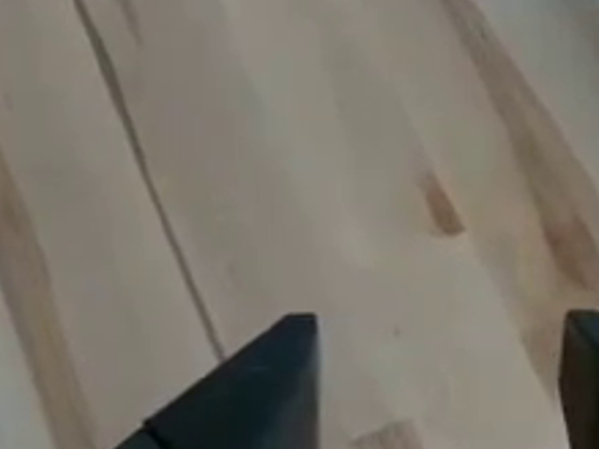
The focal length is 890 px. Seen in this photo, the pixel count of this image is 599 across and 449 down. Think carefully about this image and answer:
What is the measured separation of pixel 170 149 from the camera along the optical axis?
25.4cm

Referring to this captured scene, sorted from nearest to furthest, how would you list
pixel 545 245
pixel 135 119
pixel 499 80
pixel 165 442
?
pixel 165 442 < pixel 135 119 < pixel 545 245 < pixel 499 80

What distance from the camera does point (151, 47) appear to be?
0.266 metres

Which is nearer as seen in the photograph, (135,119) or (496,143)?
(135,119)

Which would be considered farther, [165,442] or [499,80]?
[499,80]

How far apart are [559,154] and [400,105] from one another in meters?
0.058

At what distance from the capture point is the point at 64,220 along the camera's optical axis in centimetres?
23.8

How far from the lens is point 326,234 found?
0.258 metres

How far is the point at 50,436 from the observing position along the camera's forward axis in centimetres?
21.6

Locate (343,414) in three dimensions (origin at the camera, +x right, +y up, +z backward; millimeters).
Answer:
(12, -50, -238)

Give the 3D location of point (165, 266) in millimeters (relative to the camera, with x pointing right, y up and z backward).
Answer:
(-35, -11, -240)

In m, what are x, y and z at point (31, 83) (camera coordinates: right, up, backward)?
(-0.073, 0.039, -0.250)

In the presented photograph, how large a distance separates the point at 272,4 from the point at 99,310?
0.375ft

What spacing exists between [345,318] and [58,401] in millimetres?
78

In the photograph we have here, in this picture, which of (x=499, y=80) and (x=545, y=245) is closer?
(x=545, y=245)

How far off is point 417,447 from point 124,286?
8.9cm

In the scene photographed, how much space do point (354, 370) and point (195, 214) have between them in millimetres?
61

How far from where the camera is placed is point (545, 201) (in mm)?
286

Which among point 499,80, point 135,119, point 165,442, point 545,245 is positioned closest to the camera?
point 165,442

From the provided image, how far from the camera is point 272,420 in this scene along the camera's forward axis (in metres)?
0.078

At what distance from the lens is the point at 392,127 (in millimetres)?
280

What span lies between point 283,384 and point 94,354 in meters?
0.150

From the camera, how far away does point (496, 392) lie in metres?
0.253
